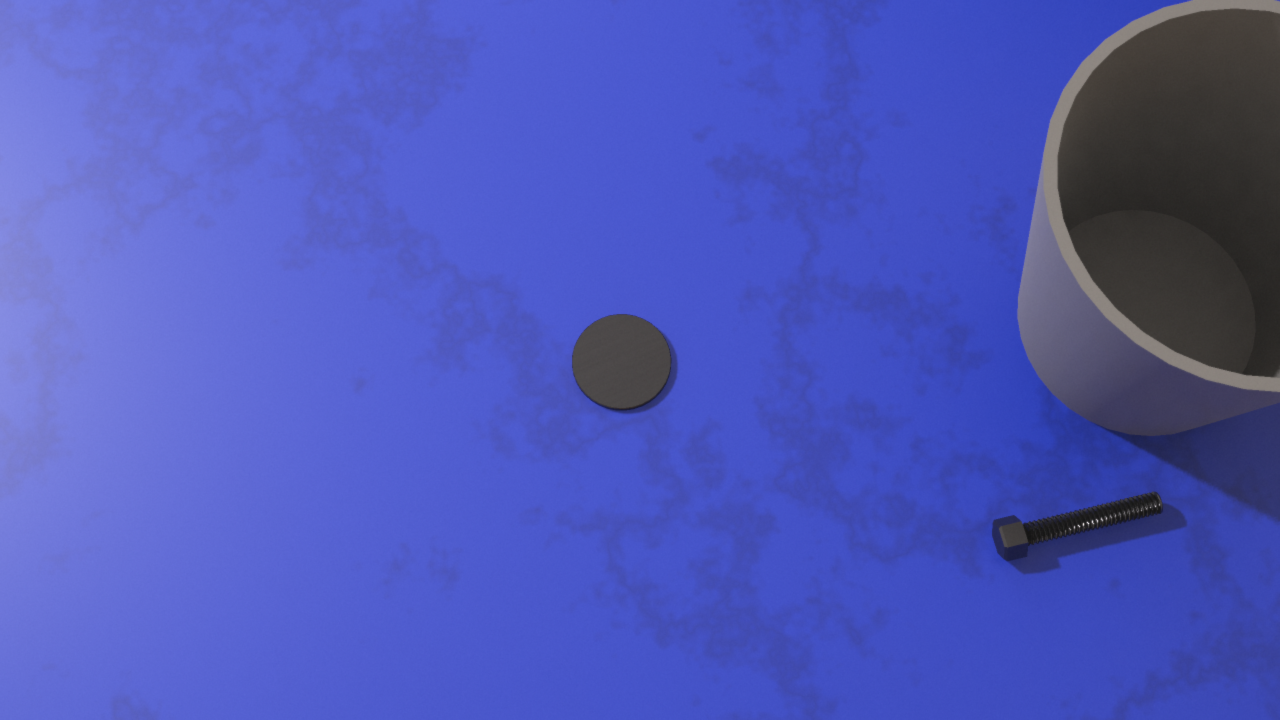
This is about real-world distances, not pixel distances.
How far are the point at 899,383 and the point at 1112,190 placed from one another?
0.074 m

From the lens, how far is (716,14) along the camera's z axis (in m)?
0.460

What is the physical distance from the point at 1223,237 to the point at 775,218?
116 mm

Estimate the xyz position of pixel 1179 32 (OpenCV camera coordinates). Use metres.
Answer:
(0.120, -0.073, 0.371)

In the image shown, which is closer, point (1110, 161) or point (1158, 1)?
point (1110, 161)

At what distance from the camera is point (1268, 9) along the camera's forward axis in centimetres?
36.6

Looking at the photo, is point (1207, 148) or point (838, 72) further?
point (838, 72)

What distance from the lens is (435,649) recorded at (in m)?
0.407

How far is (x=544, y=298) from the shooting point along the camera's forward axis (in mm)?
435

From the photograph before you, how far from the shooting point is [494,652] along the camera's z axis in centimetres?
40.7

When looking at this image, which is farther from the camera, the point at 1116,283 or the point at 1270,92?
the point at 1116,283

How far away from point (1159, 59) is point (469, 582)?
20.5cm

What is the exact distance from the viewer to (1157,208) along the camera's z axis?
43.7cm

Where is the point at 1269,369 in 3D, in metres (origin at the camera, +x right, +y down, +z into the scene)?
(0.154, 0.002, 0.409)

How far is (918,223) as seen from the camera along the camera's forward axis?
44.2 centimetres

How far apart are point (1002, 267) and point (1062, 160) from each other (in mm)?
59

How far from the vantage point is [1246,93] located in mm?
390
